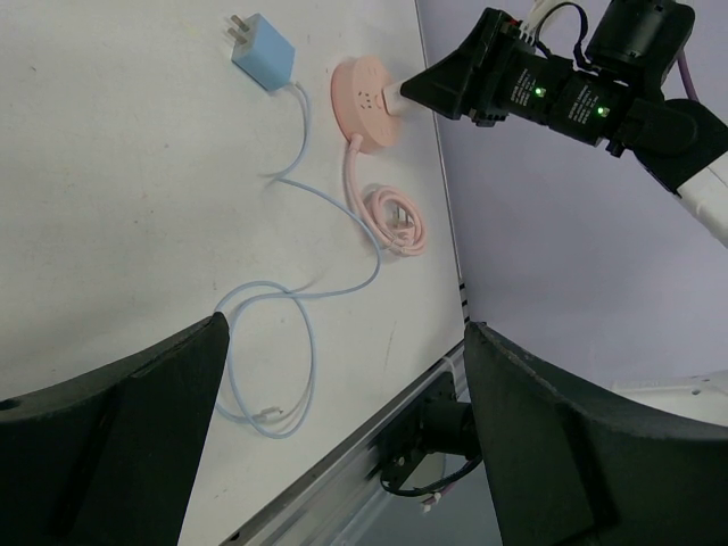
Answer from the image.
If the plug near (264, 54) were slid right in the camera's view with the gripper held still, would the two get closer?
=> yes
If the wrist camera were remounted upside down, on which side of the plug near (264, 54) would the gripper show up in its photos, left or right?
=> left
